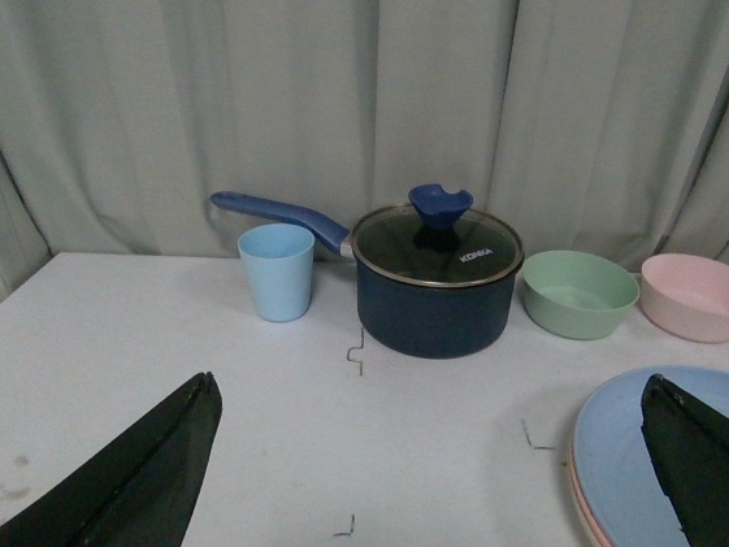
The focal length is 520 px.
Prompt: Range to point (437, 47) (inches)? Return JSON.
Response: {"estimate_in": 19.0}

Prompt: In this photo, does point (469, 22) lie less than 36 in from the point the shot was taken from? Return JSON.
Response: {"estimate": true}

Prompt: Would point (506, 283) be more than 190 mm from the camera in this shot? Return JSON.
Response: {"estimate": true}

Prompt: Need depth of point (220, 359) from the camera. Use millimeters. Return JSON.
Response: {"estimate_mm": 504}

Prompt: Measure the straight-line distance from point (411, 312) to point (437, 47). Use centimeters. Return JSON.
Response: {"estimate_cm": 25.0}

